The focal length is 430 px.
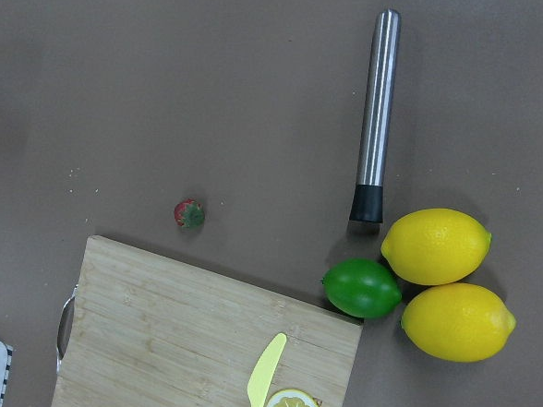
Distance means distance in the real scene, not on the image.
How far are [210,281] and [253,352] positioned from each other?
87 millimetres

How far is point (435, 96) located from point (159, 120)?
303mm

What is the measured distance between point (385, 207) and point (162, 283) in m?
0.255

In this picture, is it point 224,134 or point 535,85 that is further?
point 224,134

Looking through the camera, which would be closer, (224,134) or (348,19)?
(348,19)

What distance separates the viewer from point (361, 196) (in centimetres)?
40.5

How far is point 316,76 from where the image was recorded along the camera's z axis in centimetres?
44.5

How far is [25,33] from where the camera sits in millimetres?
564

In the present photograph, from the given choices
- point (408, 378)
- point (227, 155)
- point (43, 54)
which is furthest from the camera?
point (43, 54)

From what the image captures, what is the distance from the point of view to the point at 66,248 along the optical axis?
0.536 m

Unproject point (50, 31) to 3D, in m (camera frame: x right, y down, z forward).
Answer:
(-0.284, -0.221, 0.552)

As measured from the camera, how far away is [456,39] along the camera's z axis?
15.92 inches

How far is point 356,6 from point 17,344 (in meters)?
0.579

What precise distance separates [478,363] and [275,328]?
194 mm

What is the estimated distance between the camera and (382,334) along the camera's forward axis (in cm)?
41.9

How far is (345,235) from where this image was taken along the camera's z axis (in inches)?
17.01

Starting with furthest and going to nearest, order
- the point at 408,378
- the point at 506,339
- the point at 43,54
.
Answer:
1. the point at 43,54
2. the point at 408,378
3. the point at 506,339

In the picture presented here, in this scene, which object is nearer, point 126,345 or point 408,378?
point 408,378

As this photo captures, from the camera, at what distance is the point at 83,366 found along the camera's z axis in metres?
0.505

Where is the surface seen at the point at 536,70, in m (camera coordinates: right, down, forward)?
(0.242, -0.121, 0.383)

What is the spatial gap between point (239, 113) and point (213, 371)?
28.0cm

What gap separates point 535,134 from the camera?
0.383 meters

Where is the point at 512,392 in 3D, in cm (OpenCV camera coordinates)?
(21.9, 17.3, 38.4)
